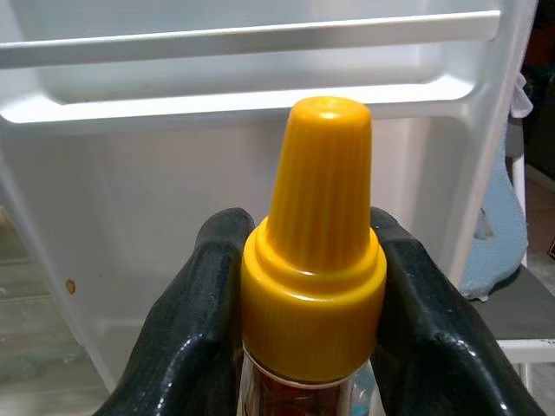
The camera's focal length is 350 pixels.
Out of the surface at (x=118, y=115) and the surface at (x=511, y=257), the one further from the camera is the surface at (x=511, y=257).
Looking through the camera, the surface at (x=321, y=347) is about 6.4 centimetres away.
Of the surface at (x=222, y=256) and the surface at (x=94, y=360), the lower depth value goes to the surface at (x=222, y=256).
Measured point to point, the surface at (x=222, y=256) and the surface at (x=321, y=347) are 2.5 centimetres apart.
